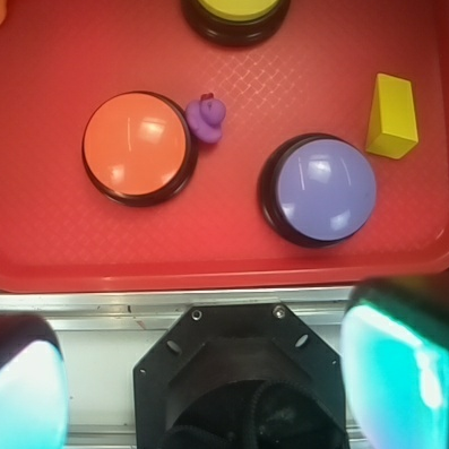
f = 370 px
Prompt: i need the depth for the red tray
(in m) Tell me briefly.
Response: About 0.283 m.

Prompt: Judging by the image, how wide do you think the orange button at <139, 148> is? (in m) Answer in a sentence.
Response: It measures about 0.077 m.

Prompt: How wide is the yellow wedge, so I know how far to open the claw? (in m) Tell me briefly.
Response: Something like 0.033 m.

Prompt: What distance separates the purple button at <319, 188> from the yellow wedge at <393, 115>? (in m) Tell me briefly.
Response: roughly 0.088 m

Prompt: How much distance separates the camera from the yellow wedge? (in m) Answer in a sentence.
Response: It's about 0.280 m away.

